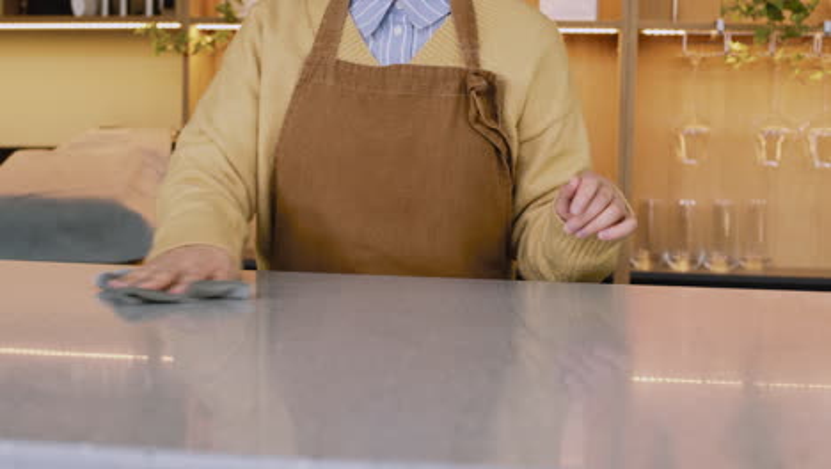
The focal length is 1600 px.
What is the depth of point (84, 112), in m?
3.08
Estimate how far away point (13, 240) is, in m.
2.05
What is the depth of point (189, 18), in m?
2.80
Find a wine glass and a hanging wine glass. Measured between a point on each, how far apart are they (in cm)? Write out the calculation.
Wine glass: at (773, 125), depth: about 277.9 cm
Hanging wine glass: at (693, 116), depth: about 286.6 cm
Gap across the image: about 12.5 cm
Depth gap = 286.6 - 277.9 = 8.7 cm
Distance = sqrt(gap across the image^2 + depth gap^2) = sqrt(12.5^2 + 8.7^2) = 15.2 cm
